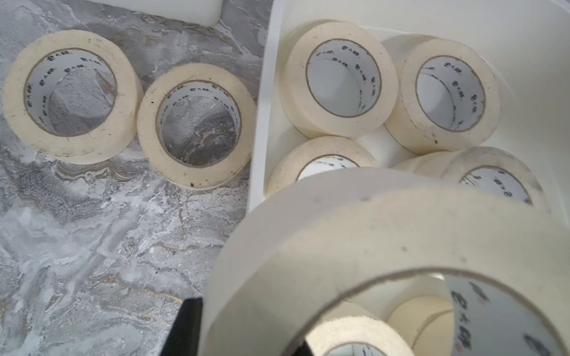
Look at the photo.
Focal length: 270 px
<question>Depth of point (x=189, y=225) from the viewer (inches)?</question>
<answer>10.4 inches.</answer>
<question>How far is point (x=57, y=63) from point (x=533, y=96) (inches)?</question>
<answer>19.8 inches.</answer>
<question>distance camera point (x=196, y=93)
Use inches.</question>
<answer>10.6 inches.</answer>
